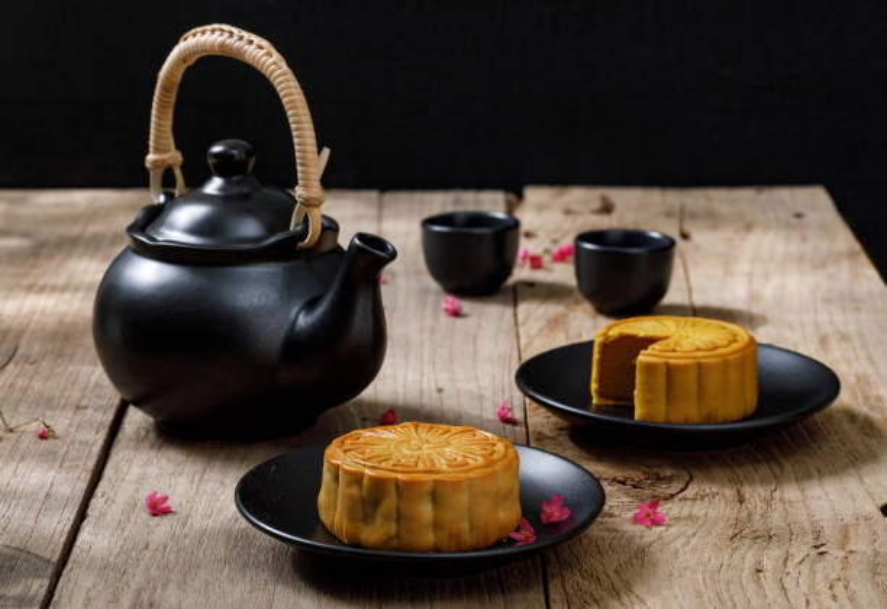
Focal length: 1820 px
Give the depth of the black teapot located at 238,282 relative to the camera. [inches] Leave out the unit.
31.7
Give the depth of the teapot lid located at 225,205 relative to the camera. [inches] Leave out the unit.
32.0
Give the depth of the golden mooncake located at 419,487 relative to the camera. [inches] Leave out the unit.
27.0
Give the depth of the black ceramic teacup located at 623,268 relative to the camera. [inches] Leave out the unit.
40.1
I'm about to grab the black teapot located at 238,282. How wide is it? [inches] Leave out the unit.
5.2
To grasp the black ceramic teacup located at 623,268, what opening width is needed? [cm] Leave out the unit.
5.3
